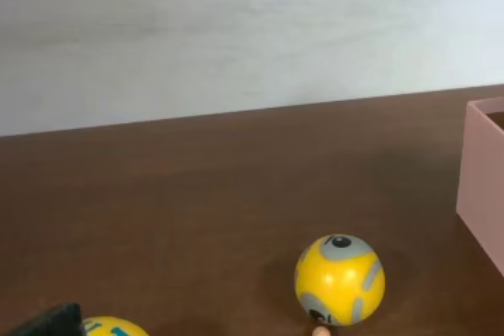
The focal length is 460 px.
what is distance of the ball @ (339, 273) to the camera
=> 27.0 centimeters.
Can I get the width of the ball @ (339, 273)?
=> 5.4 centimeters.
